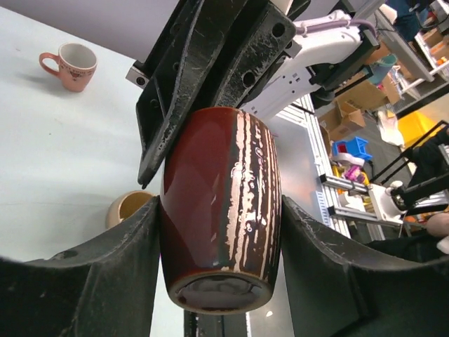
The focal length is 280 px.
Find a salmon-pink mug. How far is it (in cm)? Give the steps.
Pixel: (75, 60)
Endpoints: (58, 76), (85, 46)
Size in pixels = √((85 − 58)² + (76 − 46)²) = 40 px
Physical size ≈ 8.4 cm
Depth = focal length × physical size ÷ size in pixels = 280 × 8.4 ÷ 40 = 58.8 cm
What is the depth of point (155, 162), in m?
0.139
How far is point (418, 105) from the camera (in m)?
3.431
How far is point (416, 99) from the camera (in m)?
3.404
